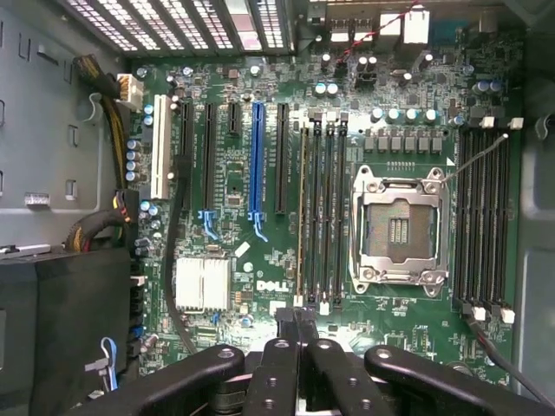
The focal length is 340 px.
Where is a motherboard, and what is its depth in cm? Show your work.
Location: (330, 203)
Opposite edges: (140, 193), (517, 204)
Apparent size = sqrt((517 - 140)**2 + (204 - 193)**2) = 377 px
Actual size ~ 30.8 cm
Depth = focal length * actual size / apparent size = 340 * 30.8 / 377 = 27.8 cm
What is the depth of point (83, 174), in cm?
25.5
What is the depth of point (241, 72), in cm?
28.9
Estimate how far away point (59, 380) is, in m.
0.20
